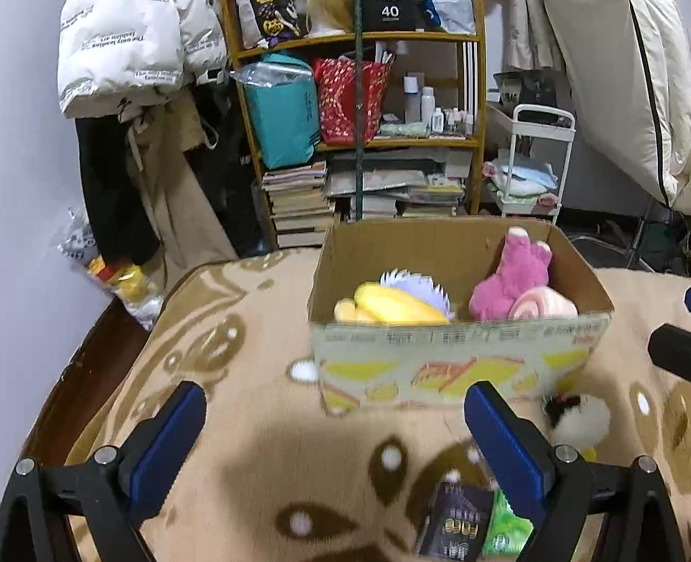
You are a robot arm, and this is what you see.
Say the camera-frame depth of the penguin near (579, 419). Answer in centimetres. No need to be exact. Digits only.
21
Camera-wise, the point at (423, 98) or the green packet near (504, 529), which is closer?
green packet near (504, 529)
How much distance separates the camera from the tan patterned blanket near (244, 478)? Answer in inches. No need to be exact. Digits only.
9
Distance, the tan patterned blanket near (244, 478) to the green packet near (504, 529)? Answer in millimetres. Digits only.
211
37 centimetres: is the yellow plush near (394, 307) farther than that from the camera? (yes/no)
No.
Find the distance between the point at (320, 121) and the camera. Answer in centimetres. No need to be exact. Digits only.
87
